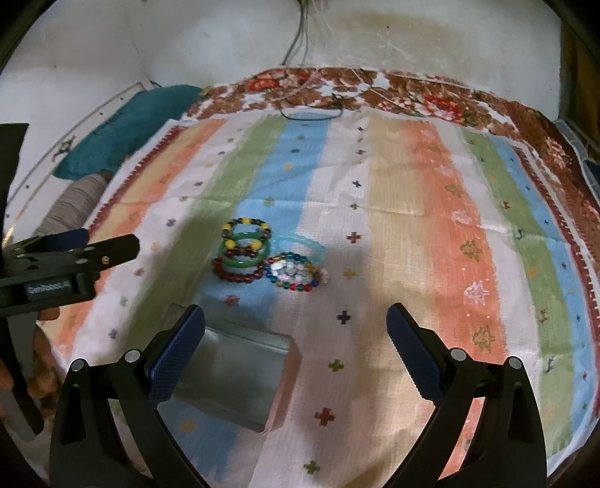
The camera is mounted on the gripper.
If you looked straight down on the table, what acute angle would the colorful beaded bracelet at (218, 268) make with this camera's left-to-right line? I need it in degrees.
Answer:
Roughly 7°
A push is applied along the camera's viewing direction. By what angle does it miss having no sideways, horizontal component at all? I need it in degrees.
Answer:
Roughly 37°
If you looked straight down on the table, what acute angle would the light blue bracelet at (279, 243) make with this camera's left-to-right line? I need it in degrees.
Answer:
Roughly 24°
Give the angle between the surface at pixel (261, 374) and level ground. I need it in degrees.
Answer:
Roughly 2°
